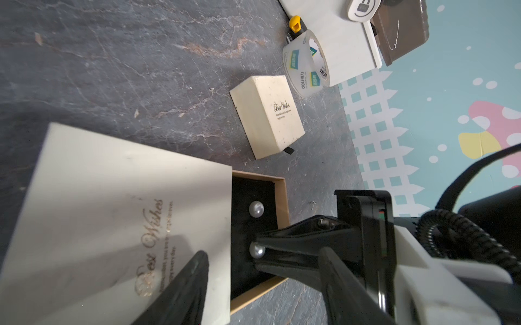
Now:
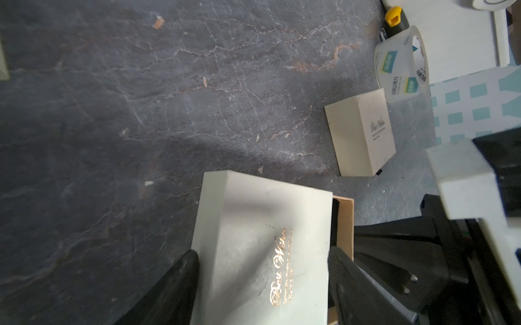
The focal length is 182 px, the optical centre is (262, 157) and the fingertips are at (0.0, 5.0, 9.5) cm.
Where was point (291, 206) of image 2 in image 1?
[171, 176]
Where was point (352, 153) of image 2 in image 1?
[259, 133]
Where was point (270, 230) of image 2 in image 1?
[135, 202]
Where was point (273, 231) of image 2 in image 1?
[140, 204]
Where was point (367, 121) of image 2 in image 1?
[268, 101]
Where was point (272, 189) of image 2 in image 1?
[138, 155]
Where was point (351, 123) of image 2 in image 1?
[253, 103]
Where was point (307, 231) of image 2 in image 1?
[197, 205]
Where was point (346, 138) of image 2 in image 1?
[251, 119]
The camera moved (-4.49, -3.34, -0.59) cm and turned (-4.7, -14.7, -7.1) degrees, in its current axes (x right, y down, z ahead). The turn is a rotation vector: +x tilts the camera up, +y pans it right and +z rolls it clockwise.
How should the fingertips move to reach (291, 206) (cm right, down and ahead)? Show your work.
Same point in image 1: (171, 176)
Lens distortion: small
With the camera's turn undone = (171, 176) rotated by (4.7, 14.7, 7.1) degrees = (223, 152)
Disparity in x = 223 - 291 = -68 px
Pixels from centre = 223 - 262 = -39 px
Depth = (focal length * move right - pixels from centre * move ahead) / disparity = (182 * (-4.49) - (-39) * (-0.59)) / (-68) = (-817.18 - 23.01) / (-68) = -840.19 / (-68) = 12.4 cm
Right of the camera: about 2.0 cm
Down from the camera: about 3.1 cm
Offset = (right, down, depth) - fingertips = (2.0, 3.1, 12.4) - (0.0, 5.0, 9.5) = (2.0, -1.9, 2.9) cm
If I closed now, would that point be between the fingertips? no
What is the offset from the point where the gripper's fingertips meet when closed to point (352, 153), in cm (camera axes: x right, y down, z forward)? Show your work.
Same point in image 1: (259, 133)
Lens distortion: small
With the camera's turn undone = (259, 133) rotated by (4.7, 14.7, 7.1) degrees = (311, 119)
Disparity in x = 311 - 352 = -41 px
Pixels from centre = 311 - 262 = 49 px
Depth = (focal length * move right - pixels from centre * move ahead) / disparity = (182 * (-4.49) - 49 * (-0.59)) / (-41) = (-817.18 - (-28.91)) / (-41) = -788.27 / (-41) = 19.2 cm
Right of the camera = (x - centre x) * depth / focal length = (352 - 262) * 19.2 / 182 = 9.5 cm
Down from the camera = (y - centre y) * depth / focal length = (153 - 157) * 19.2 / 182 = -0.4 cm
Offset = (right, down, depth) - fingertips = (9.5, -0.4, 19.2) - (0.0, 5.0, 9.5) = (9.5, -5.4, 9.7) cm
If I closed now, would that point be between the fingertips? no
